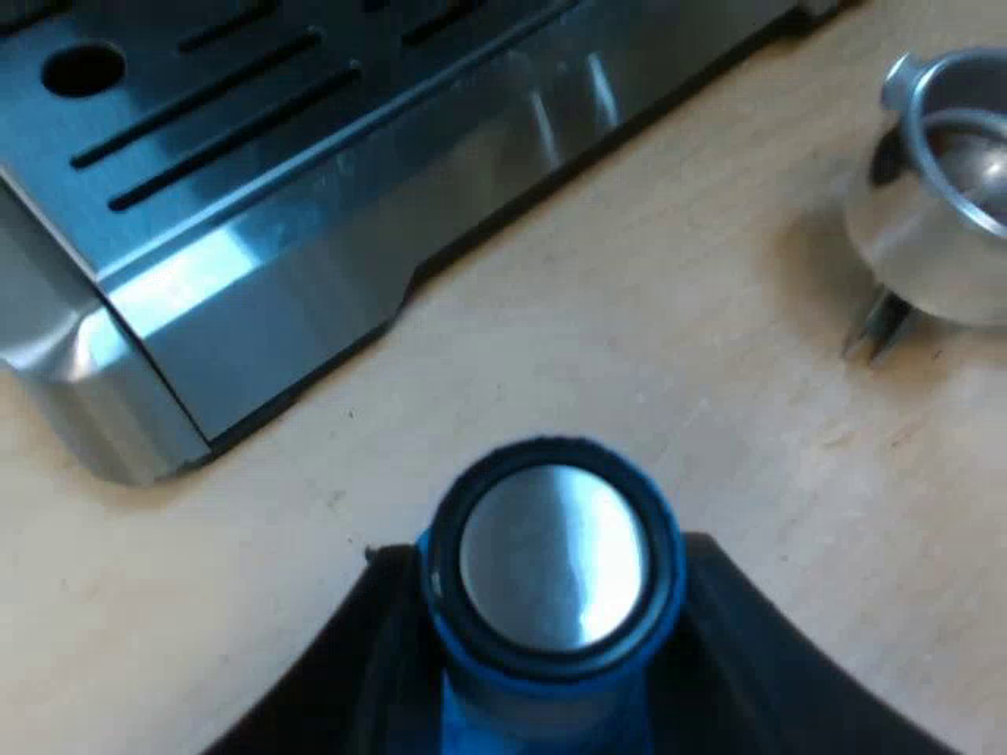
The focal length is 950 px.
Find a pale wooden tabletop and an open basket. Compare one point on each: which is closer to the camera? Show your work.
Pale wooden tabletop: at (661, 362), depth ≈ 26.2 cm
Open basket: at (946, 203), depth ≈ 20.5 cm
Compare the depths: 20.5 < 26.2
Closer: open basket
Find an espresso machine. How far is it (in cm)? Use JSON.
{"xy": [313, 203], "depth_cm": 21.5}
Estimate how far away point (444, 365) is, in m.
0.258
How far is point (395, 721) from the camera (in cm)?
9.3
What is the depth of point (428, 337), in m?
0.262
